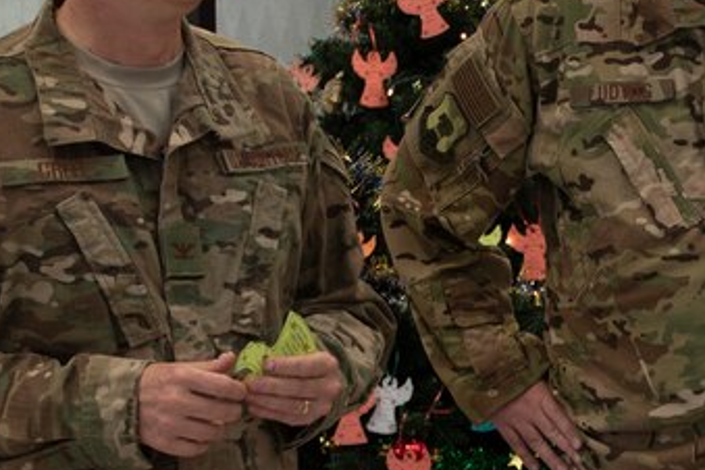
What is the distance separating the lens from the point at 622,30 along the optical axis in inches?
68.4

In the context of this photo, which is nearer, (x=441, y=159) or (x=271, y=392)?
(x=271, y=392)

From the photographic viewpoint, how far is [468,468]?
8.81ft

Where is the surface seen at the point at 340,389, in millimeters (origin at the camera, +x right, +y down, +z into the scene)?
(-12, 163, 1587)

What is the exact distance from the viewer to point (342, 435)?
8.82 feet

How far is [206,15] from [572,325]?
1819 millimetres

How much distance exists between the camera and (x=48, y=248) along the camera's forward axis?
154cm

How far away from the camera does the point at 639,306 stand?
1691mm

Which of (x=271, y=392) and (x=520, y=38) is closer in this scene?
(x=271, y=392)

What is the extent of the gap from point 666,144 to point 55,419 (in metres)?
0.74

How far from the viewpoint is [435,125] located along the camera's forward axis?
1854mm

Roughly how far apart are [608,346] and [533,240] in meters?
0.92

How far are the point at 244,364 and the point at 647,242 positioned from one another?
0.50m

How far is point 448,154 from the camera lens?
1.84 meters

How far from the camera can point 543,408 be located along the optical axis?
1795 millimetres

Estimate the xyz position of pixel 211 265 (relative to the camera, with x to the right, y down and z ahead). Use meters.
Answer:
(-0.15, 0.03, 1.60)

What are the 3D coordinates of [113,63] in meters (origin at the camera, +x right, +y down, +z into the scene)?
(-0.26, -0.19, 1.64)

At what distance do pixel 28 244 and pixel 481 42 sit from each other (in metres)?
0.62

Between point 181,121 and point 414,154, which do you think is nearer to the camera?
point 181,121

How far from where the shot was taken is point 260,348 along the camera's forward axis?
4.90 feet

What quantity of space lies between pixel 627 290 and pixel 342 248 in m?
0.34
